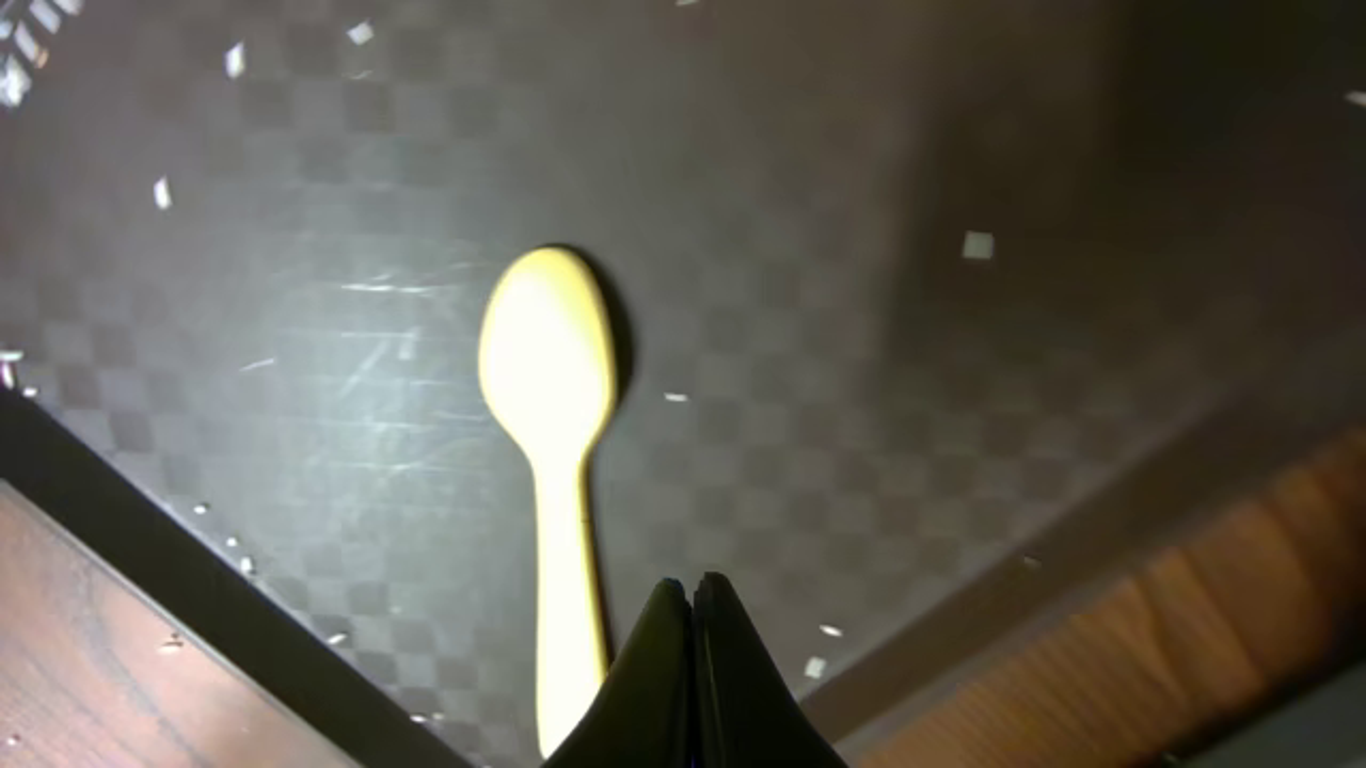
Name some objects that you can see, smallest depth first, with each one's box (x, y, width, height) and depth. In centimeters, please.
small white fragment: [963, 230, 32, 30]; 16.7 cm
yellow spoon: [478, 247, 137, 510]; 17.6 cm

